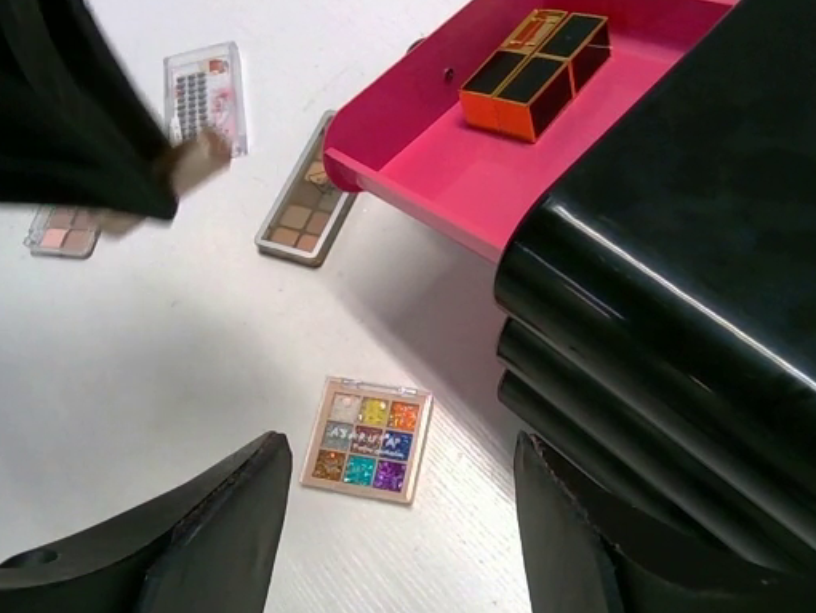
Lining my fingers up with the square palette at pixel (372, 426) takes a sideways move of 3.0 centimeters to the left.
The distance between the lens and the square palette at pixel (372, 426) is 39.4 centimeters.
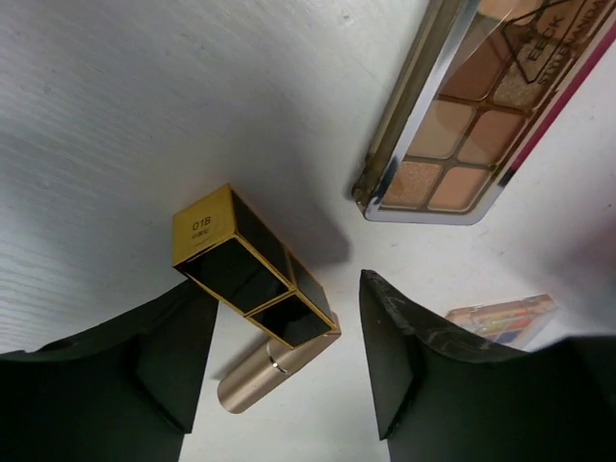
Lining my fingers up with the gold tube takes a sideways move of 0.8 centimeters to the left.
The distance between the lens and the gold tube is 18.1 centimeters.
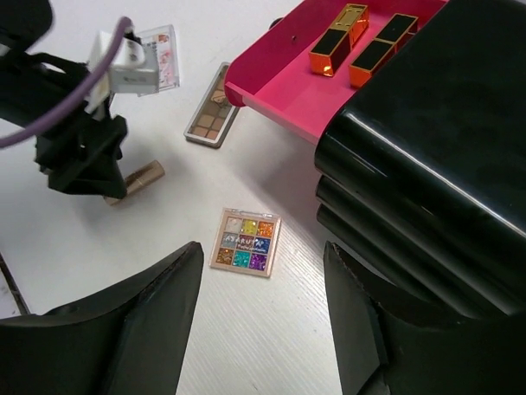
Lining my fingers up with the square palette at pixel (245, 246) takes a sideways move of 3.1 centimeters to the left.
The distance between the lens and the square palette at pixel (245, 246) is 38.4 centimeters.
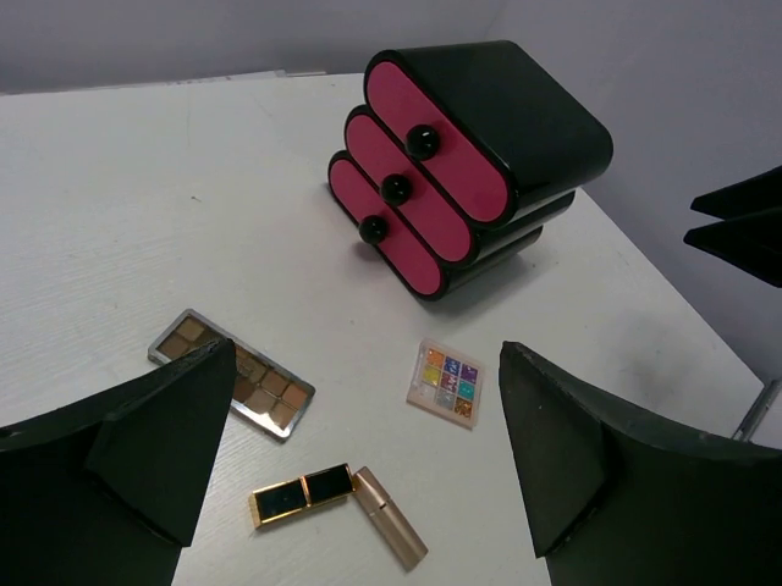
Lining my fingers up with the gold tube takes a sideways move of 0.9 centimeters to the right.
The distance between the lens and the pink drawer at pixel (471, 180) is 40.6 centimeters.
